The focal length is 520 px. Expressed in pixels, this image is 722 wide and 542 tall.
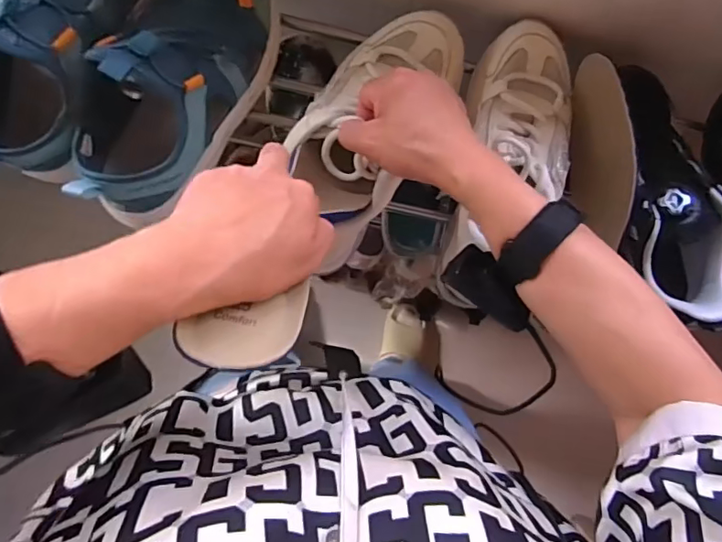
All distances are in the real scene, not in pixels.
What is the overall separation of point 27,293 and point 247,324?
100mm

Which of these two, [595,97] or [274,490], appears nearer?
[274,490]

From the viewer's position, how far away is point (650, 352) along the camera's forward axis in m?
0.288

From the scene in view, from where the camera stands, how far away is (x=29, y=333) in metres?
0.248

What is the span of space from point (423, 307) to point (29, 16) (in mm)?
926

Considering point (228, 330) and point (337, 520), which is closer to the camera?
point (337, 520)

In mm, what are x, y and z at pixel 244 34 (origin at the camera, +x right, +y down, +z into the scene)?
(-96, -204, 464)

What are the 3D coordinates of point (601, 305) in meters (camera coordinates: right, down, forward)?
(0.148, 0.021, 0.304)

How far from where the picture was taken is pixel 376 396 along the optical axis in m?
0.355

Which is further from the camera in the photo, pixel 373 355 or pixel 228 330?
pixel 373 355

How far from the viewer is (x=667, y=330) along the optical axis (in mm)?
293

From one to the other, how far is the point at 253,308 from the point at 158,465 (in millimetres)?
91

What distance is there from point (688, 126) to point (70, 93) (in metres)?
0.604

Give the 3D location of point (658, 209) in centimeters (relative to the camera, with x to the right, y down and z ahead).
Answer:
(26.2, -5.4, 42.4)

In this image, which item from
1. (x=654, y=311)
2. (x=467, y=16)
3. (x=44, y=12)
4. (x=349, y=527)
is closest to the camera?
(x=349, y=527)

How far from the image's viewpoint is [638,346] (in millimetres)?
290

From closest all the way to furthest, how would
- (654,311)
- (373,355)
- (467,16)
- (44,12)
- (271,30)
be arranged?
(654,311), (44,12), (271,30), (467,16), (373,355)

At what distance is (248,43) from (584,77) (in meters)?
0.300

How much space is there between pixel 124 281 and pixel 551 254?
23.6cm

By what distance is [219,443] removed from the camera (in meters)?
0.332

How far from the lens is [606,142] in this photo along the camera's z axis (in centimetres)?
44.3

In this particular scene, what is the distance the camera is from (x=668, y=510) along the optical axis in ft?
0.817

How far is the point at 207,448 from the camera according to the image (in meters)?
0.321
